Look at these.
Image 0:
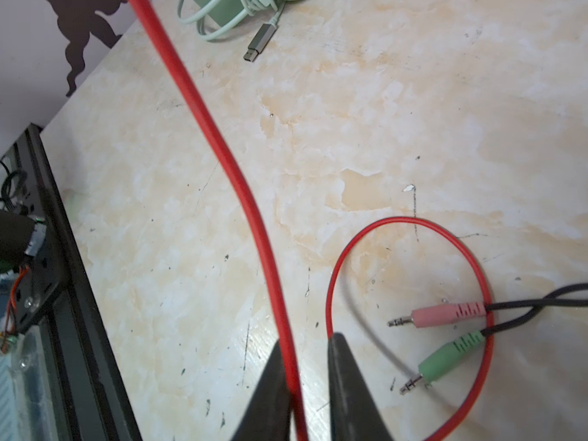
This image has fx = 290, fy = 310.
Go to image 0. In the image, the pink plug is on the right.
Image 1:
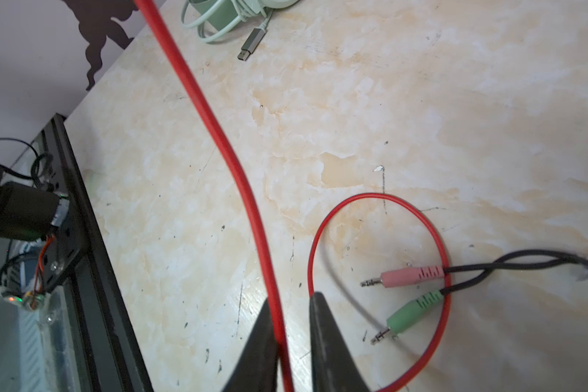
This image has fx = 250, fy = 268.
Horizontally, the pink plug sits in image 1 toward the right.
